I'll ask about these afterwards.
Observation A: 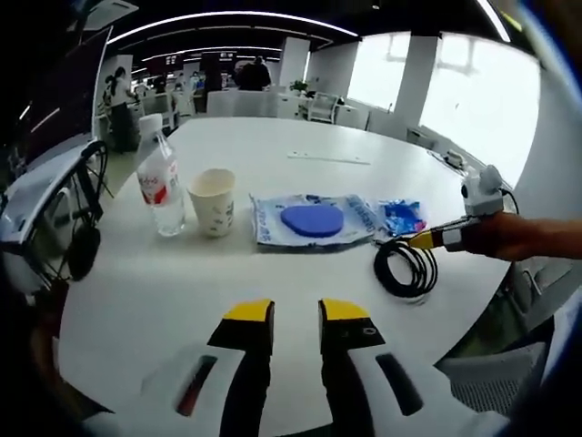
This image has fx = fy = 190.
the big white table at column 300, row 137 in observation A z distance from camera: 0.72 m
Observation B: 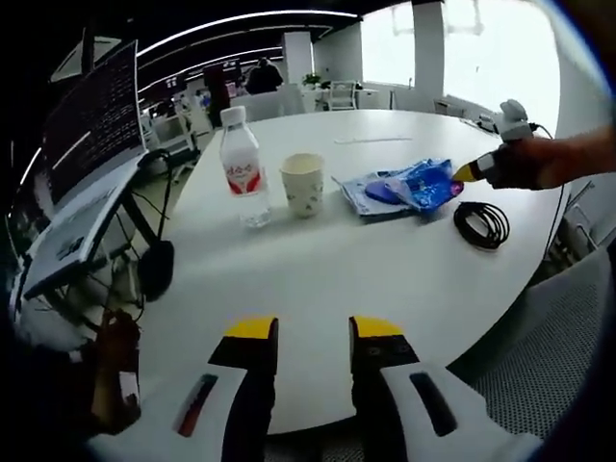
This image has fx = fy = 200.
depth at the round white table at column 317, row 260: 0.25 m
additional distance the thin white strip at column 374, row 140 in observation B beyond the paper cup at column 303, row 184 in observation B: 0.32 m
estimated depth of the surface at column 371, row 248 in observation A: 0.30 m
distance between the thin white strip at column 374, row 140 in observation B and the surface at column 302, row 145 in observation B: 0.23 m
